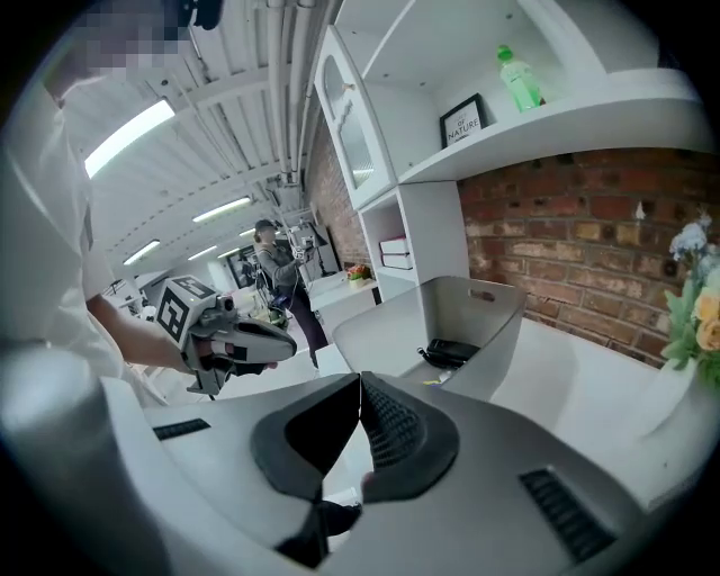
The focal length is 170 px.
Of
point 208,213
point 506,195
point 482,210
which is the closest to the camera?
point 506,195

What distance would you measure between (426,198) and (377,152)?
0.175m

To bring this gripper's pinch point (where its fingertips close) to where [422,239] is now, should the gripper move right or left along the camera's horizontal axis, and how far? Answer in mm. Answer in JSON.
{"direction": "right", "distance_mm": 172}

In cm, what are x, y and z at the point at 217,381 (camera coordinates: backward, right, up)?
(-18.1, -20.0, -12.7)

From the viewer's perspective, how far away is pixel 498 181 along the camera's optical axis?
0.368m

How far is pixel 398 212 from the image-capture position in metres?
0.675

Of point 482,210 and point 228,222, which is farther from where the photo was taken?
point 228,222

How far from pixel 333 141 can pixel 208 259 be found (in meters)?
4.686

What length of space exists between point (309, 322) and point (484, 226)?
5.236ft

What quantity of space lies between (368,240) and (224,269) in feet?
14.946

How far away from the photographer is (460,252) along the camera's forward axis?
0.491 metres

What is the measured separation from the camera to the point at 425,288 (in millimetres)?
461

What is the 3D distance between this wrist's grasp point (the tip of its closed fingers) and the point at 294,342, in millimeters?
138

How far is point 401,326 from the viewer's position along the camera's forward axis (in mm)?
451

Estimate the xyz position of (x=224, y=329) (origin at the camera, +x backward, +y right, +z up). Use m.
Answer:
(-0.188, -0.180, -0.050)

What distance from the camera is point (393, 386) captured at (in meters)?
0.087

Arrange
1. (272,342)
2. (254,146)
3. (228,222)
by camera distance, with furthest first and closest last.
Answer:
(228,222), (254,146), (272,342)

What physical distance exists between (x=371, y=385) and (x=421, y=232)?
1.382 ft

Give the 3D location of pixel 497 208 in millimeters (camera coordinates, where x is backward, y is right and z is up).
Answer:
(-411, 423, 255)

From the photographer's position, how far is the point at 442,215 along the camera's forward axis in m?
0.437

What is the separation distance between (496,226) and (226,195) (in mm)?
3763

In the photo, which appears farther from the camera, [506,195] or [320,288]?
[320,288]

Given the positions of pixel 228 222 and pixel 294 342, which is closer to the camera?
pixel 294 342

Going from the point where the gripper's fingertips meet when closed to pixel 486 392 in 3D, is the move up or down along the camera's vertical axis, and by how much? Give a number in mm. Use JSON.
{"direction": "down", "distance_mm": 157}

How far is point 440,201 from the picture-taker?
426mm

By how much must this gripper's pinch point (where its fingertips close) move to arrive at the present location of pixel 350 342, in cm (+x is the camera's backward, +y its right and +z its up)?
(-28.0, -1.6, -6.6)

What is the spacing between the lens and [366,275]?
1581mm
